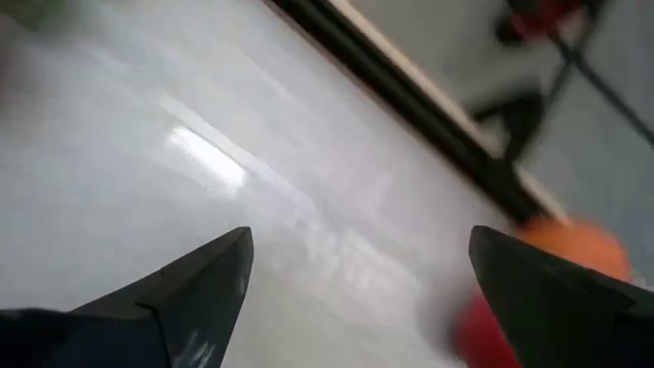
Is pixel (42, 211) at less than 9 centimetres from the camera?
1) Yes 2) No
2
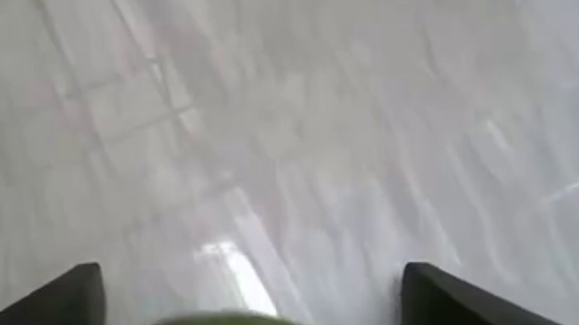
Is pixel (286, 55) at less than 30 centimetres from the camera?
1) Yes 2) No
1
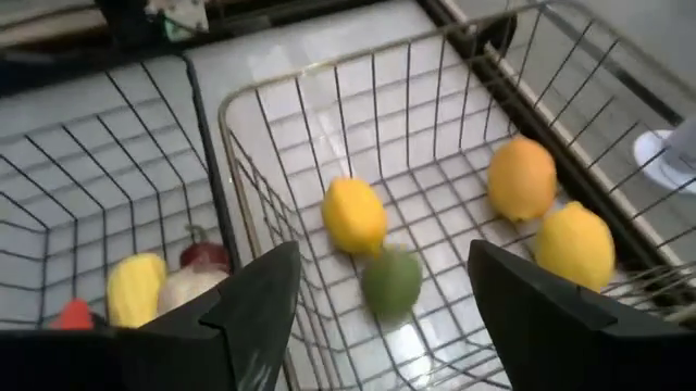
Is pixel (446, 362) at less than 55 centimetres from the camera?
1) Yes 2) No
1
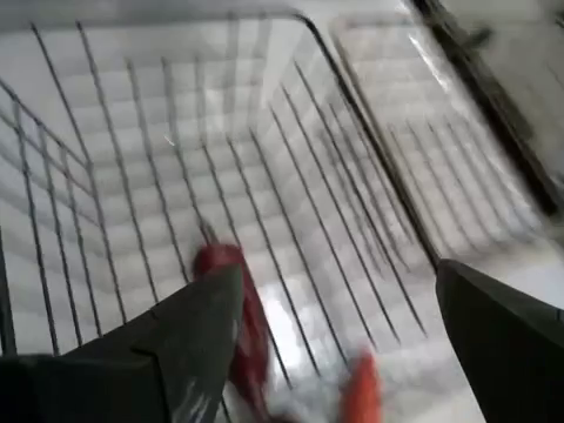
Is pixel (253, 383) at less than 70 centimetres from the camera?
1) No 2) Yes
2
